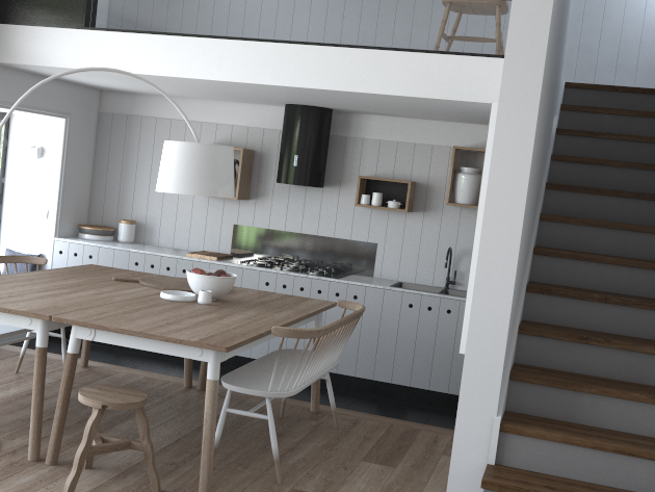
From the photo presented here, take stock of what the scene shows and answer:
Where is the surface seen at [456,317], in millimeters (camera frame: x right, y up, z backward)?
(1018, -566, -7314)

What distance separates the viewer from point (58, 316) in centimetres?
444

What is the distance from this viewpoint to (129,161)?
28.3 ft

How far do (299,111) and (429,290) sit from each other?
187 centimetres

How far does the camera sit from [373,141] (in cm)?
800

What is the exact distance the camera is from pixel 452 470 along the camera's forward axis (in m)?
4.25

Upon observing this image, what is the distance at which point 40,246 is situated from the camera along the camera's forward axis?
8.26 meters

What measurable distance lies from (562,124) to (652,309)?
6.71 ft

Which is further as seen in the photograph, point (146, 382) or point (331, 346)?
point (146, 382)

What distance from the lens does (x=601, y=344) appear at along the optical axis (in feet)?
15.1

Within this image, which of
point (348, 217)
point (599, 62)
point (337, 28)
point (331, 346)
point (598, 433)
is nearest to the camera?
point (598, 433)

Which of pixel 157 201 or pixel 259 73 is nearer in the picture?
pixel 259 73

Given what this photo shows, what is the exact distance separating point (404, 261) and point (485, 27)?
2577mm

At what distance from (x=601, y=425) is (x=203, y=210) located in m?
4.89

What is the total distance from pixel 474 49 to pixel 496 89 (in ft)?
1.05

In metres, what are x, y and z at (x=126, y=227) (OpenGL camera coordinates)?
(-1.87, 0.17, -8.43)

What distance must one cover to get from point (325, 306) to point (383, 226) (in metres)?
2.22

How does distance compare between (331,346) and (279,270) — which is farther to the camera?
(279,270)

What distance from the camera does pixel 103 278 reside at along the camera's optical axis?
5.98 m

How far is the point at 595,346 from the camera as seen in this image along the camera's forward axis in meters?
4.61

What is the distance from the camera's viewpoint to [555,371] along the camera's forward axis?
4601 millimetres

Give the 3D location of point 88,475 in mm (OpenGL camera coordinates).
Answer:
(-1163, -1123, -4434)

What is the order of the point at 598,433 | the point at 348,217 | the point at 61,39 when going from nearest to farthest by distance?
the point at 598,433 → the point at 61,39 → the point at 348,217
